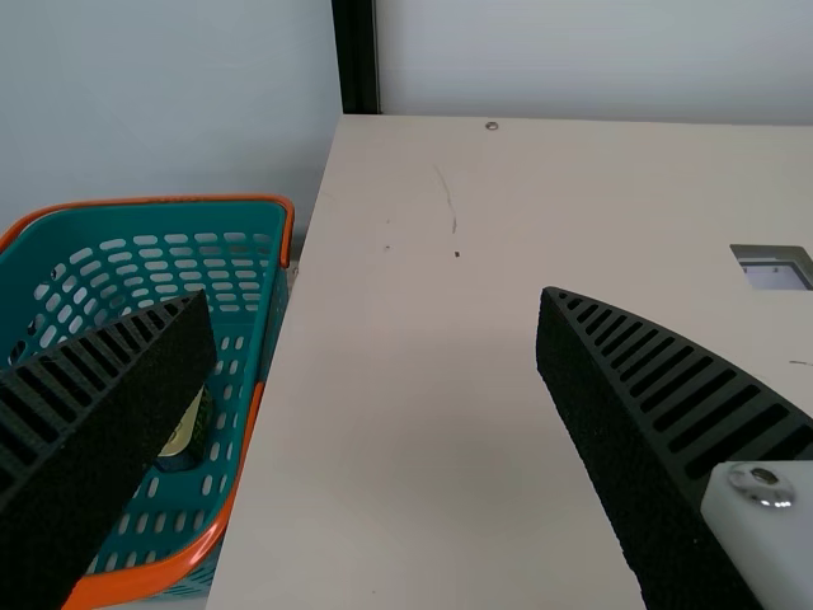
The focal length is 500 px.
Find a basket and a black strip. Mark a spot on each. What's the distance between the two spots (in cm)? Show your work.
Basket: at (83, 263), depth ≈ 53.7 cm
Black strip: at (365, 76), depth ≈ 52.9 cm
Gap across the image ≈ 36.8 cm
Depth gap = 53.7 - 52.9 = 0.8 cm
Distance = sqrt(gap across the image^2 + depth gap^2) = sqrt(36.8^2 + 0.8^2) = 36.8 cm
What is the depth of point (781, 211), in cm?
44.6
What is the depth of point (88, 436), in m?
0.08
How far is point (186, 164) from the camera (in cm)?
66.3
